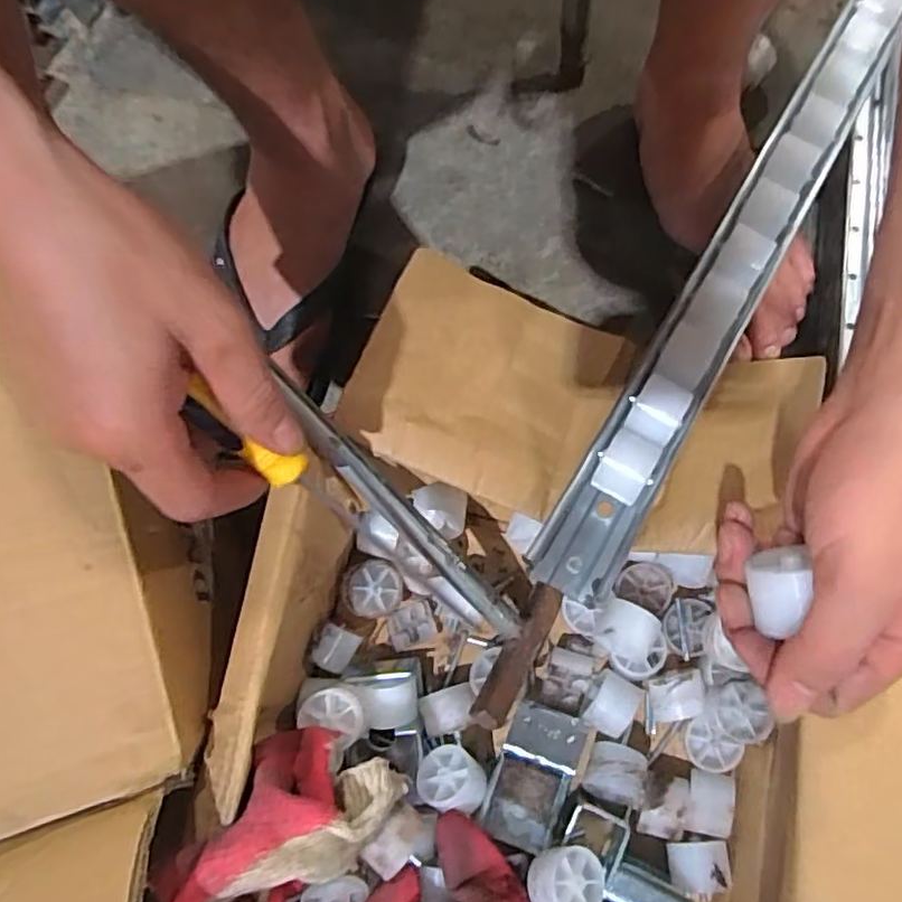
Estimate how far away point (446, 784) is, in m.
0.393
